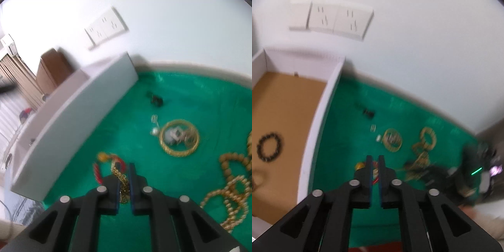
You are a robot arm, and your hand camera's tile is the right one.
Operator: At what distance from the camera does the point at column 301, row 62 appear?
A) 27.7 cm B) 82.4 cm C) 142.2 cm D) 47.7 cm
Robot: A
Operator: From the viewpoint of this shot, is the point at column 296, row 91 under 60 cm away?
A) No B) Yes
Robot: B
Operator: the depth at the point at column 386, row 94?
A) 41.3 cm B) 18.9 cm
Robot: A
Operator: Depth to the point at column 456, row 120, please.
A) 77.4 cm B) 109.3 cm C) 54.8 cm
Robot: C
